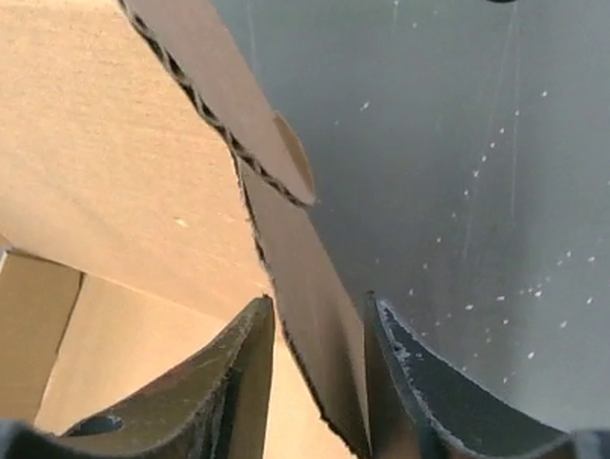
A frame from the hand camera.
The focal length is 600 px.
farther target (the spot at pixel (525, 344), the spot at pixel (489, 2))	spot at pixel (489, 2)
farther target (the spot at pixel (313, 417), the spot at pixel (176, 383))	spot at pixel (313, 417)
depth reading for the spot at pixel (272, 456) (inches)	12.4
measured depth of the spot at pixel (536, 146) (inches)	11.5
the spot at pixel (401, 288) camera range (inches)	12.1
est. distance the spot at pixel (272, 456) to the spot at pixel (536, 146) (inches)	8.3
